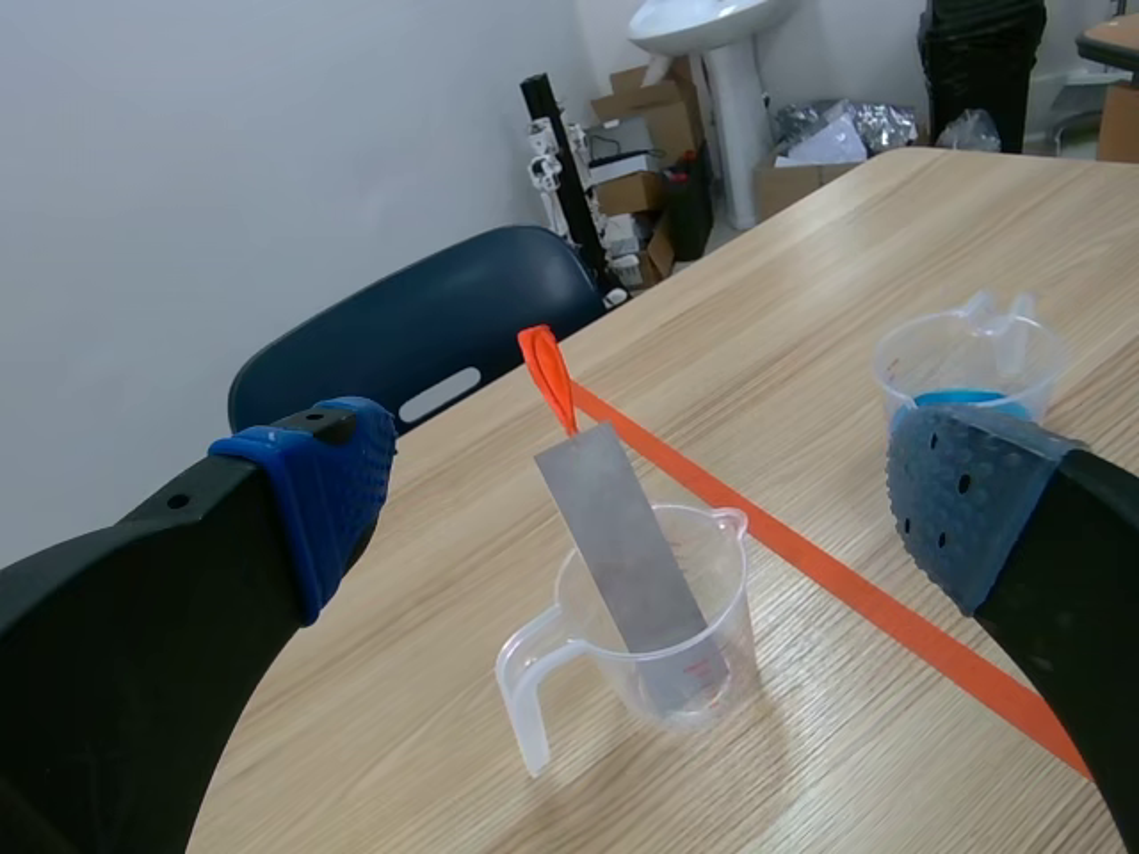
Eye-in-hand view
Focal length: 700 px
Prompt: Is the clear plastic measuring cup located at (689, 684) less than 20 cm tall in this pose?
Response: Yes

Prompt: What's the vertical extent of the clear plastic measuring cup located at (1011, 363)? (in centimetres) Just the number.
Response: 8.3

